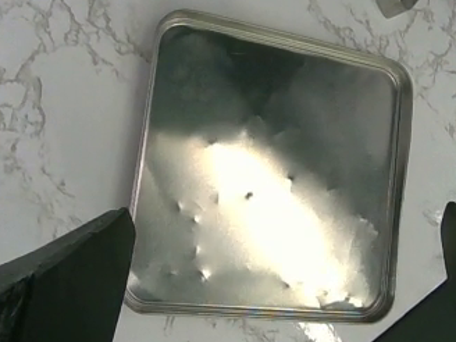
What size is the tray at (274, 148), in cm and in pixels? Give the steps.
Physical size ~ 18.7 cm
Edge pixels: (256, 314), (285, 33)
Size in the image = sqrt((285 - 256)**2 + (314 - 33)**2) = 282 px
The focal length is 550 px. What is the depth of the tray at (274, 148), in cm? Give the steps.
Distance from the camera = focal length * physical size / size in the image = 550 * 18.7 / 282 = 36.5 cm
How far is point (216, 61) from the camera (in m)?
0.35
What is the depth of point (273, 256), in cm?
35.7
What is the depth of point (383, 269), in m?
0.39
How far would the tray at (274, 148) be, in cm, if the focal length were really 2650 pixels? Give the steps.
Distance from the camera = focal length * physical size / size in the image = 2650 * 18.7 / 282 = 175.7 cm
